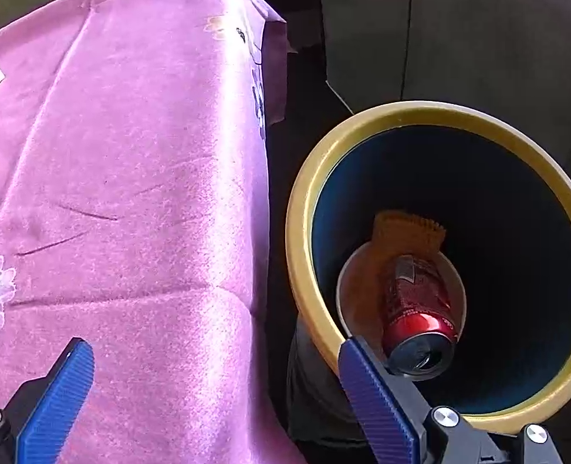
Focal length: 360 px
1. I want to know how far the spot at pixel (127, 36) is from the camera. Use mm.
274 millimetres
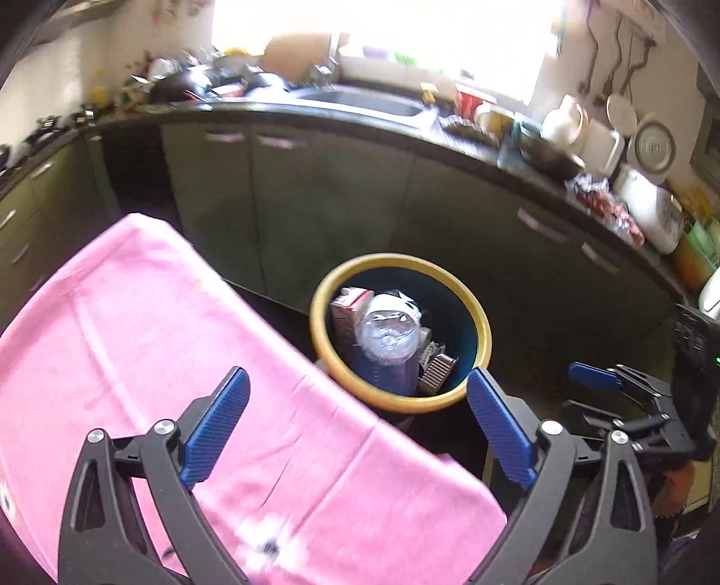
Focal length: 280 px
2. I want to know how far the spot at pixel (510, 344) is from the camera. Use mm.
774 millimetres
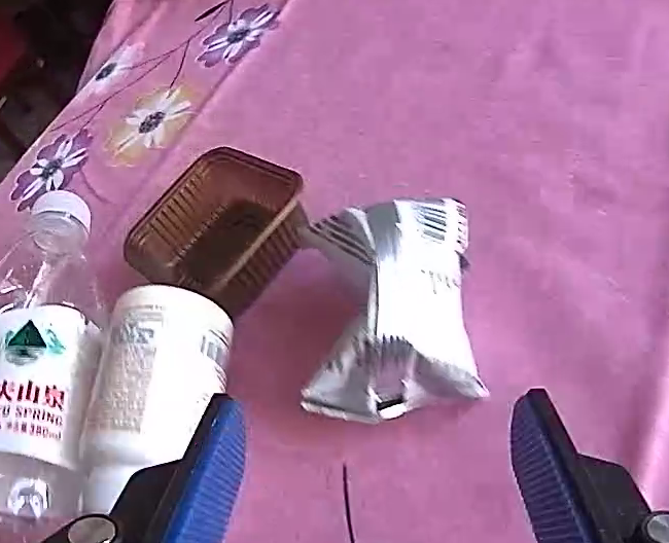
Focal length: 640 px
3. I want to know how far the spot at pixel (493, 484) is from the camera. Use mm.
180 millimetres
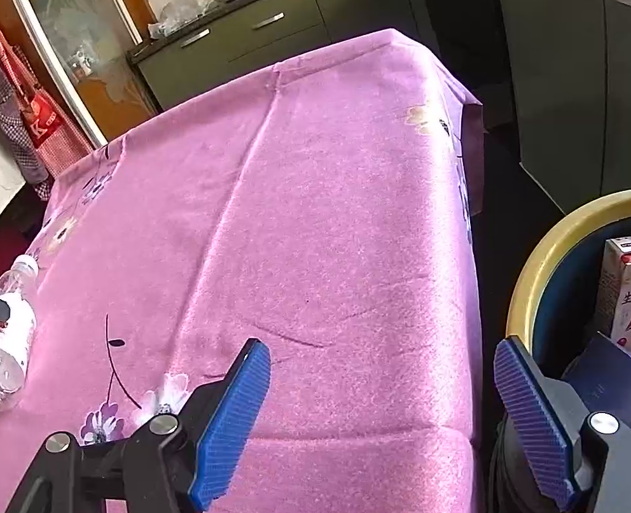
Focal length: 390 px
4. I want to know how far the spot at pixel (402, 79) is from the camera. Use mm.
326 millimetres
